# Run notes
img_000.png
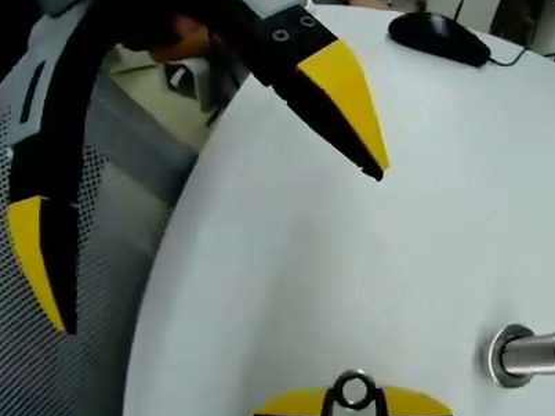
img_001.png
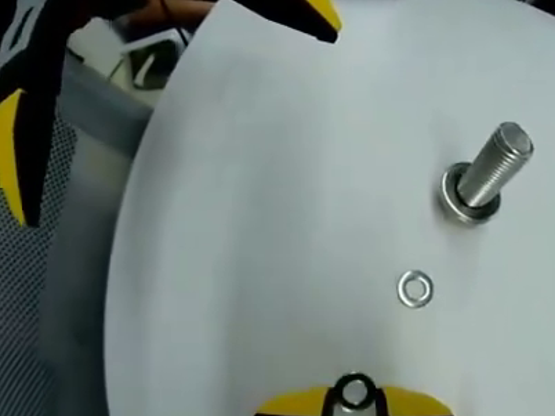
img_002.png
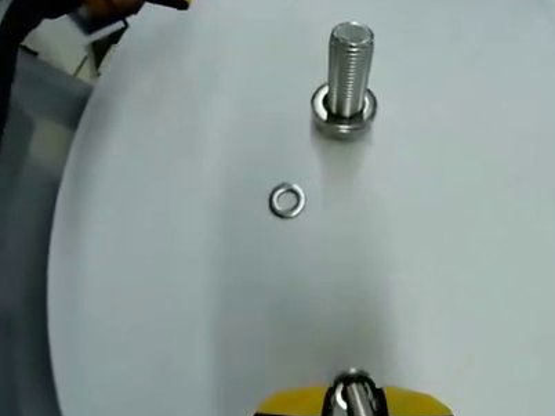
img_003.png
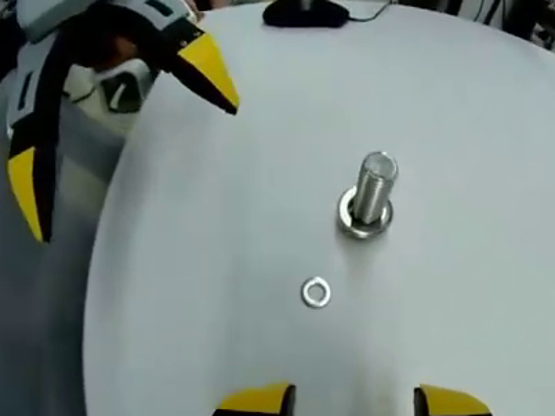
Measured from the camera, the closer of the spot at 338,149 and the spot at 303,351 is the spot at 303,351.
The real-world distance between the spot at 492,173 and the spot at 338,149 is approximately 5.4 inches.
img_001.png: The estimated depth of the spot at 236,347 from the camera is 5.5 inches.
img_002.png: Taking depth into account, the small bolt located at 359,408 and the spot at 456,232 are 4.1 inches apart.
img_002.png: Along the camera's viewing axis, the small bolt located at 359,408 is 4.2 inches out.
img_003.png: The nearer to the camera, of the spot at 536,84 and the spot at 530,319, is the spot at 530,319.
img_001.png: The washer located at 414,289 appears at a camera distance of 5.2 inches.
